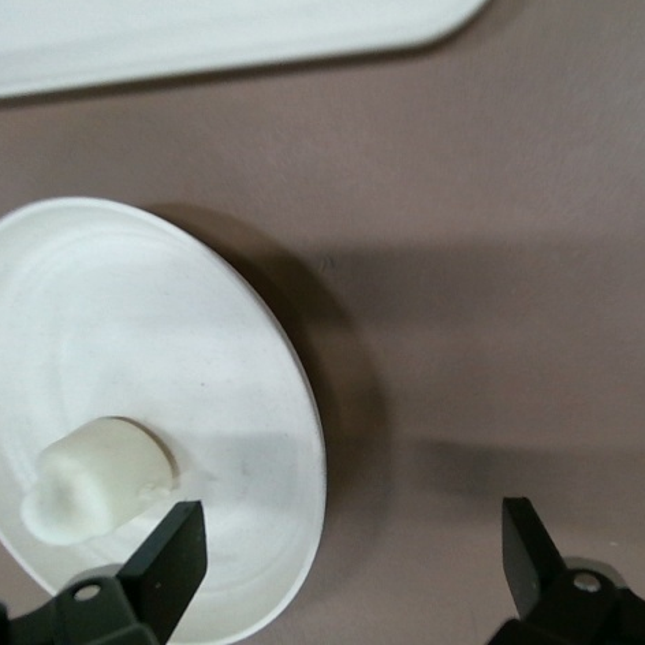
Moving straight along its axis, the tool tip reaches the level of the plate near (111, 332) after 78 mm.
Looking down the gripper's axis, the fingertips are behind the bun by 58 mm.
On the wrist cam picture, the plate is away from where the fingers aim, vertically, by 45 mm up.
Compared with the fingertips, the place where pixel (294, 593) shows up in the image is lower.
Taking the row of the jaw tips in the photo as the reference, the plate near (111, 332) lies above it.
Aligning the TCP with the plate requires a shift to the left.
